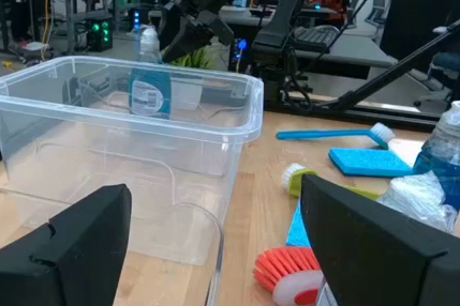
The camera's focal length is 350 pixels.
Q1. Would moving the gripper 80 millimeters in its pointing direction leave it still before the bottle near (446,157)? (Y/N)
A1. Y

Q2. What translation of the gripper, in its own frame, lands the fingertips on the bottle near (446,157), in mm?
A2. Right by 225 millimeters, down by 74 millimeters and forward by 182 millimeters

